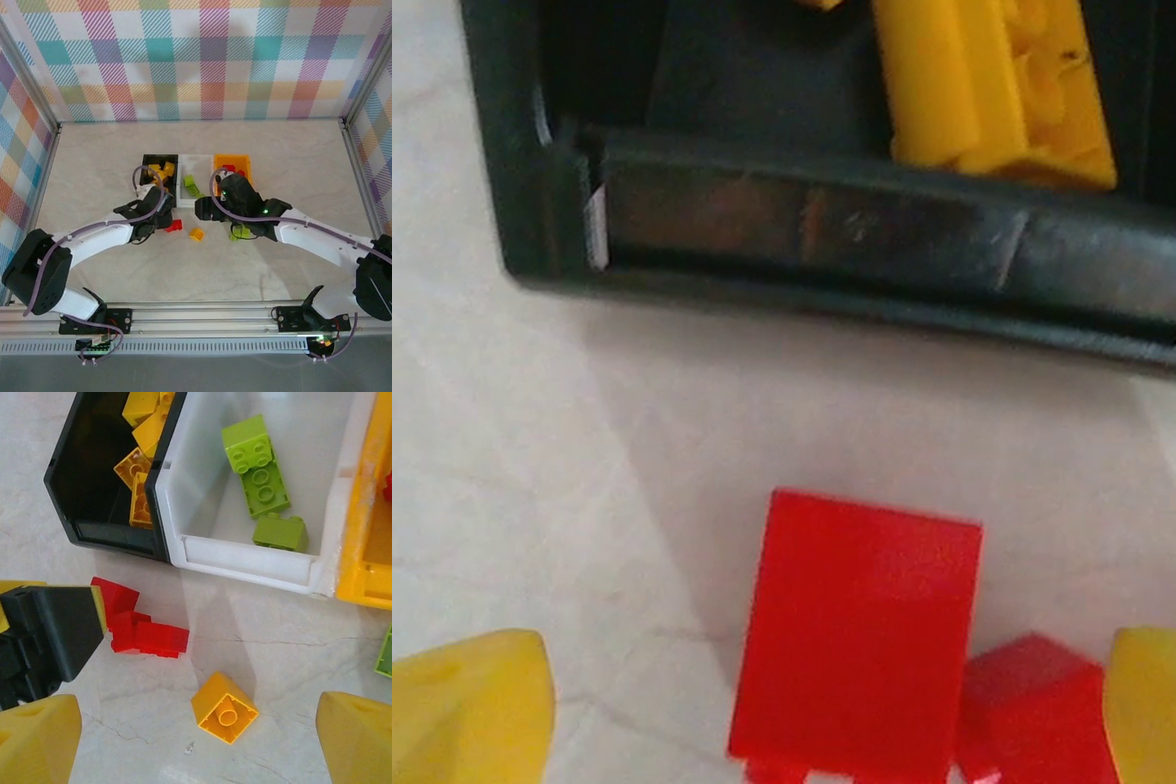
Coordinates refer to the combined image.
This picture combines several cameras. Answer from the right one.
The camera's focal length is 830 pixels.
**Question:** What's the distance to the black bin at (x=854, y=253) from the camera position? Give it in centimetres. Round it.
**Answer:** ~12 centimetres

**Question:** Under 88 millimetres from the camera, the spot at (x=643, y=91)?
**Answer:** no

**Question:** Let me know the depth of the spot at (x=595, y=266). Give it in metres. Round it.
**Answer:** ~0.12 metres

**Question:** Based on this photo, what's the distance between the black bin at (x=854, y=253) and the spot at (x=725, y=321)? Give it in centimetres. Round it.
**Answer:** ~4 centimetres

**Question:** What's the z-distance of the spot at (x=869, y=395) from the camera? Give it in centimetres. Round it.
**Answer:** ~15 centimetres

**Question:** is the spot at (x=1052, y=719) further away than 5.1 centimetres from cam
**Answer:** yes

